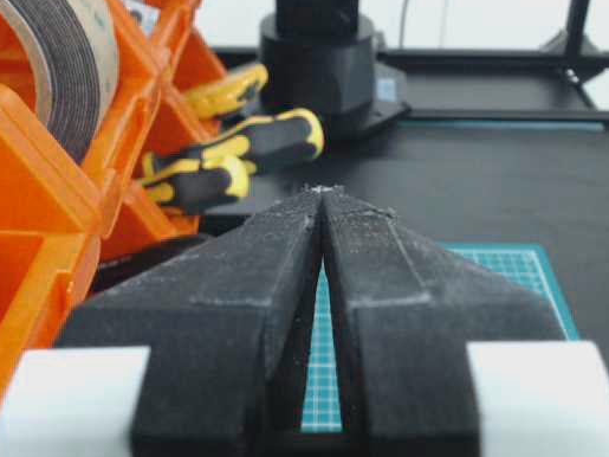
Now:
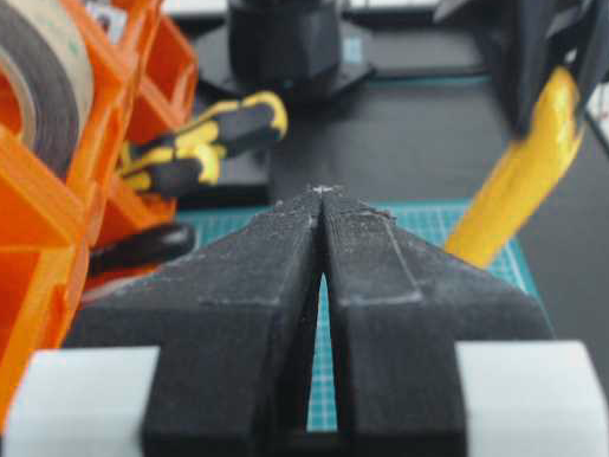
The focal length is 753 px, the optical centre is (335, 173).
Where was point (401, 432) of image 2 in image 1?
on the gripper
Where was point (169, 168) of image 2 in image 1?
[195, 179]
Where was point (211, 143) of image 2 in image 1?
[240, 157]
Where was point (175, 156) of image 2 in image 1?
[202, 167]
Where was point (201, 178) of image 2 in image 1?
[228, 191]
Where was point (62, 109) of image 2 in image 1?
[82, 87]
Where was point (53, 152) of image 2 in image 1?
[69, 134]
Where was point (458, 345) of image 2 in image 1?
on the gripper
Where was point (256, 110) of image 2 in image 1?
[291, 124]
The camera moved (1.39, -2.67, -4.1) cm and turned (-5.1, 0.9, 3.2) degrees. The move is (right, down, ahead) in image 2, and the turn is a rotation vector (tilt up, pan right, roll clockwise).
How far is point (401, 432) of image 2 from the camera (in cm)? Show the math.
Match in image 1: it moves with the camera, so can't triangulate
Depth ≈ 4.9 cm
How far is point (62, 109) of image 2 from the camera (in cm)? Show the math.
Match in image 1: (82, 87)
Lens distortion: small
With the camera's turn undone = (82, 87) rotated by (5.1, -0.9, -3.2) degrees = (59, 33)
Disparity in y = 33 - 109 = -76 px
Pixels from centre = 33 - 173 = -140 px
Depth = (focal length × move down - pixels from centre × move ahead) / disparity = (753 × (-2.67) - (-140) × (-4.1)) / (-76) = (-2010.51 - 574) / (-76) = -2584.51 / (-76) = 34.0 cm
